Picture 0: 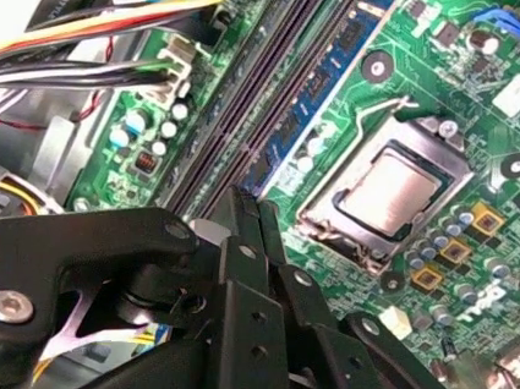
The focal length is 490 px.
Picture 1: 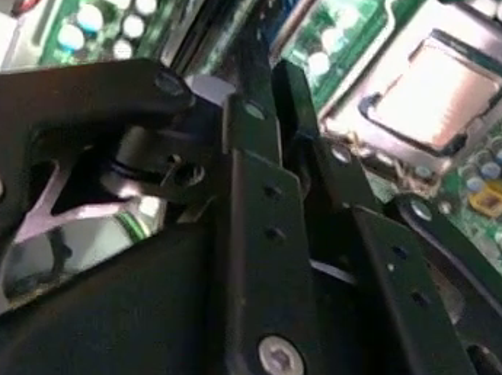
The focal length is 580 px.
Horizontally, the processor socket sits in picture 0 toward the right.
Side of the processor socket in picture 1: right.
